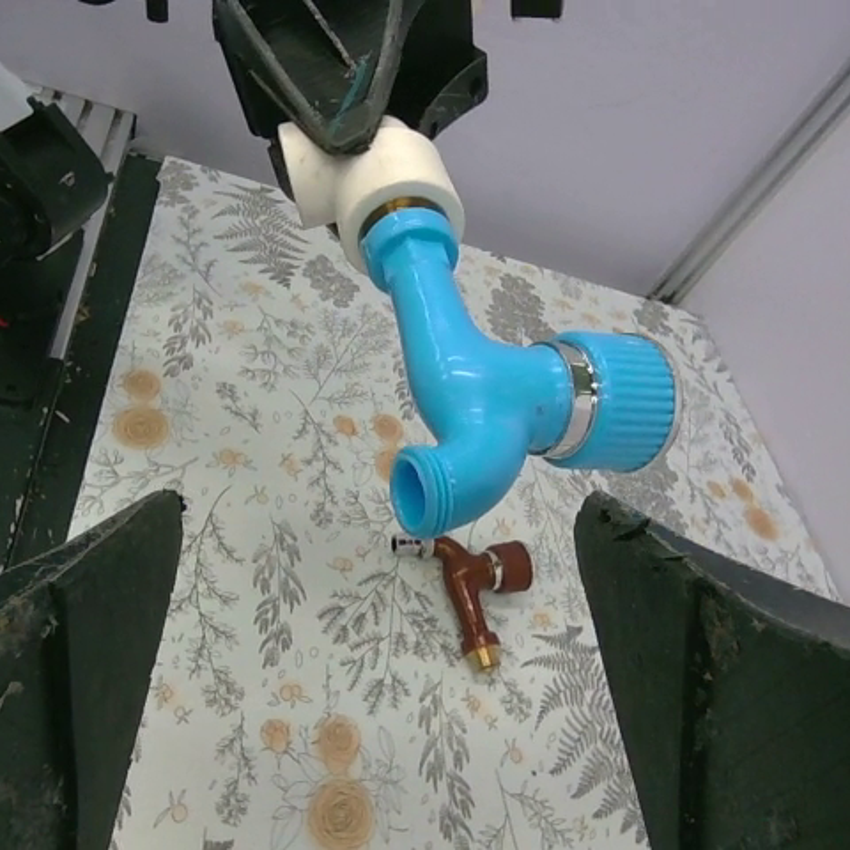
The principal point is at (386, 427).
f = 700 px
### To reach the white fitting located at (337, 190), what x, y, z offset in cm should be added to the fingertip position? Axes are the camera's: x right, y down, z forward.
[-1.3, -9.0, 6.3]

